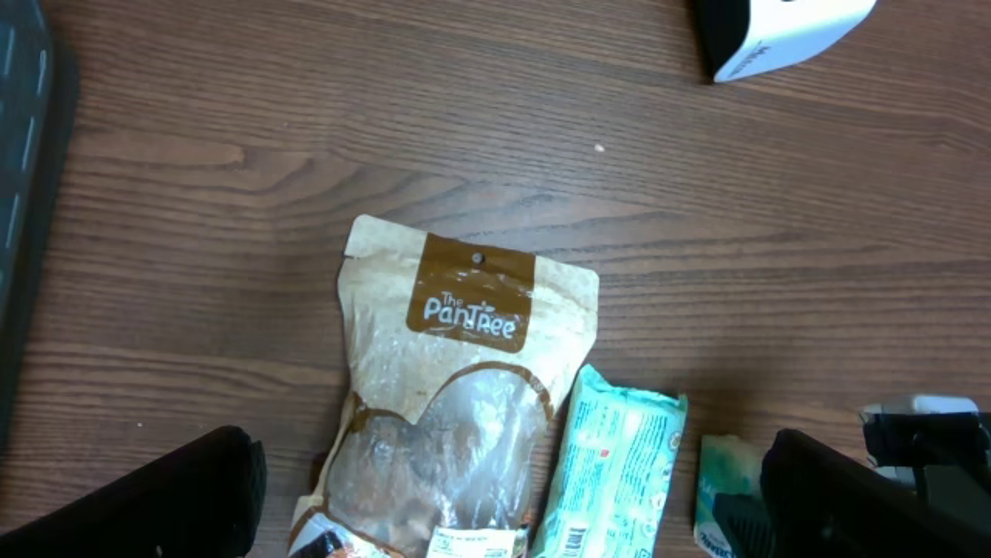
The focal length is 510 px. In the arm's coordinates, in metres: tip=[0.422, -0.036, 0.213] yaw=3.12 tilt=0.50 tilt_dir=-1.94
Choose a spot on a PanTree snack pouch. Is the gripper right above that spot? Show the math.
PanTree snack pouch: at (473, 316)
Spot straight below the gripper: (433, 344)
Gap right in the picture ≈ 0.023 m
Gap up in the picture ≈ 0.014 m
Picture right, in the arm's axes = (cos(yaw), sin(yaw)) = (cos(3.12), sin(3.12)) = (-1.000, 0.022)
Picture up, in the arm's axes = (-sin(yaw), cos(yaw)) = (-0.022, -1.000)
Move = gap right × picture right + gap up × picture up = 0.023 × (-1.000, 0.022) + 0.014 × (-0.022, -1.000) = (-0.023, -0.013) m
New position = tip + move = (0.422, -0.036) + (-0.023, -0.013) = (0.399, -0.049) m
Length of the move = √((-0.023)² + (-0.013)²) = 0.026 m
Lined up (within 0.02 m)? 0.026 ≥ 0.02, so no
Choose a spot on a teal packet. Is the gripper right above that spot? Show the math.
Teal packet: at (624, 427)
Spot straight below the gripper: (433, 344)
Gap right in the picture ≈ 0.116 m
Gap up in the picture ≈ -0.053 m
Picture right, in the arm's axes = (cos(yaw), sin(yaw)) = (cos(3.12), sin(3.12)) = (-1.000, 0.022)
Picture up, in the arm's axes = (-sin(yaw), cos(yaw)) = (-0.022, -1.000)
Move = gap right × picture right + gap up × picture up = 0.116 × (-1.000, 0.022) + (-0.053) × (-0.022, -1.000) = (-0.115, 0.056) m
New position = tip + move = (0.422, -0.036) + (-0.115, 0.056) = (0.307, 0.020) m
Length of the move = √((-0.115)² + 0.056²) = 0.128 m
Lined up (within 0.02 m)? 0.128 ≥ 0.02, so no
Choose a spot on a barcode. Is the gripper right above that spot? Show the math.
Barcode: at (576, 533)
Spot straight below the gripper: (433, 344)
Gap right in the picture ≈ 0.088 m
Gap up in the picture ≈ -0.117 m
Picture right, in the arm's axes = (cos(yaw), sin(yaw)) = (cos(3.12), sin(3.12)) = (-1.000, 0.022)
Picture up, in the arm's axes = (-sin(yaw), cos(yaw)) = (-0.022, -1.000)
Move = gap right × picture right + gap up × picture up = 0.088 × (-1.000, 0.022) + (-0.117) × (-0.022, -1.000) = (-0.085, 0.119) m
New position = tip + move = (0.422, -0.036) + (-0.085, 0.119) = (0.337, 0.083) m
Length of the move = √((-0.085)² + 0.119²) = 0.146 m
Lined up (within 0.02 m)? 0.146 ≥ 0.02, so no
